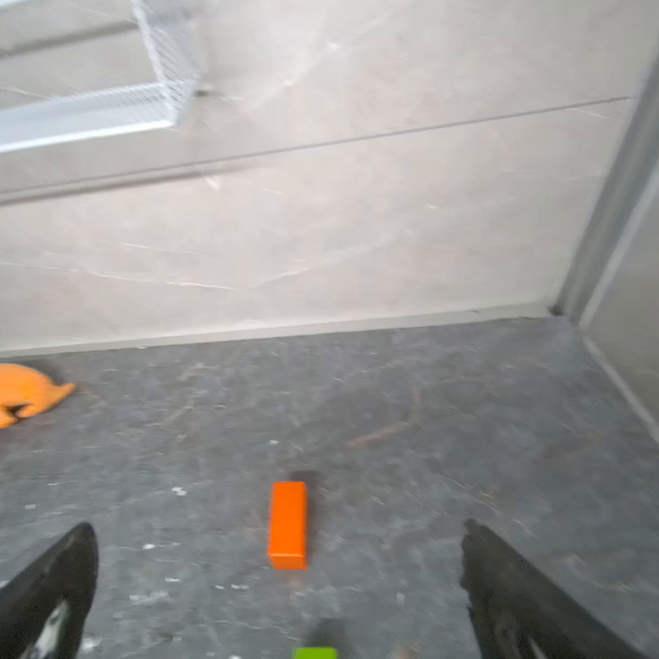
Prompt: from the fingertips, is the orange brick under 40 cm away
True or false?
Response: true

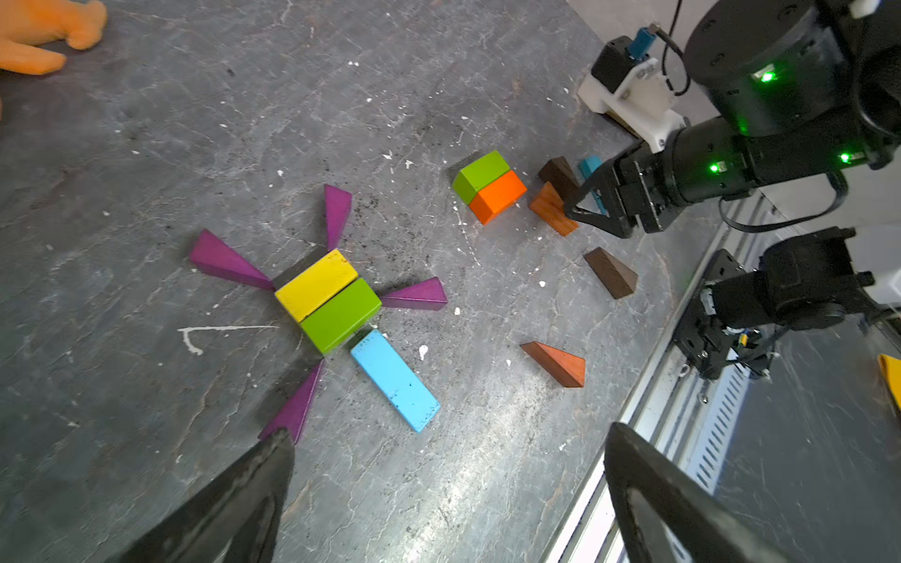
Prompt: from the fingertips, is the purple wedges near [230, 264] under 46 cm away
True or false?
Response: true

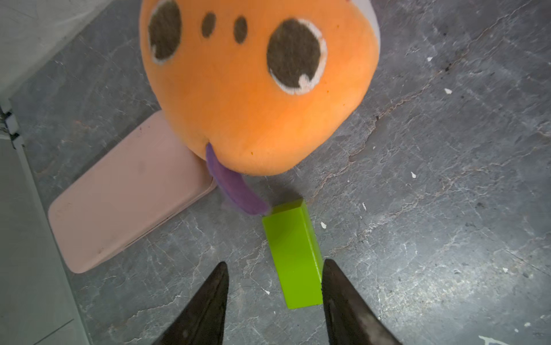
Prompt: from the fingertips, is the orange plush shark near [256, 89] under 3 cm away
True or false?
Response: false

